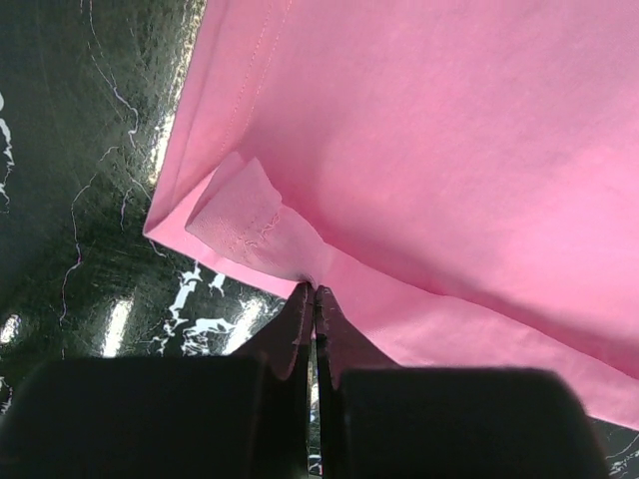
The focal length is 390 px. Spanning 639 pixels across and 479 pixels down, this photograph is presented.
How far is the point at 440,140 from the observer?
0.181m

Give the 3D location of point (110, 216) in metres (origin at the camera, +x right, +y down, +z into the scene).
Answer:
(-0.108, -0.014, 0.197)

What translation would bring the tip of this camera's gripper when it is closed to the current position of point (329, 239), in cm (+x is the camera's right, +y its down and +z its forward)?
(0.7, -2.2, 5.9)

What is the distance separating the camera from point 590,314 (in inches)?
9.97

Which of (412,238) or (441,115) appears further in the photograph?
(412,238)

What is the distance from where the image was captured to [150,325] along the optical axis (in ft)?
0.796

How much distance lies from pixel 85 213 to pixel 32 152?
0.115 feet

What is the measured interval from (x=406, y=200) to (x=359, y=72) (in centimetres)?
6.7

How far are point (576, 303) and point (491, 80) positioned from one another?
16.2 centimetres

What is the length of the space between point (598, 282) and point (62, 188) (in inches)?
12.01

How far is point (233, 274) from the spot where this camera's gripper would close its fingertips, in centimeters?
7.9

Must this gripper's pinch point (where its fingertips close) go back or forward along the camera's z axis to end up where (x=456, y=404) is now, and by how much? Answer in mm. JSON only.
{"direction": "back", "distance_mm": 117}

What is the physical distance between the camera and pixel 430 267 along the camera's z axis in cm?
22.5

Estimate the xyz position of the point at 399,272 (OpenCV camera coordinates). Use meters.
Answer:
(0.046, 0.017, 0.226)

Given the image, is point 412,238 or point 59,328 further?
point 59,328

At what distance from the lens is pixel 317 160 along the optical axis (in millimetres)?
184

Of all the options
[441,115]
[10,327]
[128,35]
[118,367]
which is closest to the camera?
[118,367]

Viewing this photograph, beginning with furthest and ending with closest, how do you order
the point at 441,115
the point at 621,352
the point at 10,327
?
the point at 621,352, the point at 10,327, the point at 441,115

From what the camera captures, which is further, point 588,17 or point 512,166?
point 512,166

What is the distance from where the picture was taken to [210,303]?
235 mm

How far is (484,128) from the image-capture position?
0.588 ft

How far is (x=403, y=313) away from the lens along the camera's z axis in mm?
230

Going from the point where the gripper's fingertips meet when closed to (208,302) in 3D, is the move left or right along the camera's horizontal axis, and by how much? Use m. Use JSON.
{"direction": "left", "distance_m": 0.066}

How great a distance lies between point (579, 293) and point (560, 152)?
0.104 m

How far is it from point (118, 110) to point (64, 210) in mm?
64

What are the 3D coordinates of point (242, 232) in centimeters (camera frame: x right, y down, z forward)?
(-3.0, -0.4, 14.7)

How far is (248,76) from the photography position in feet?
0.529
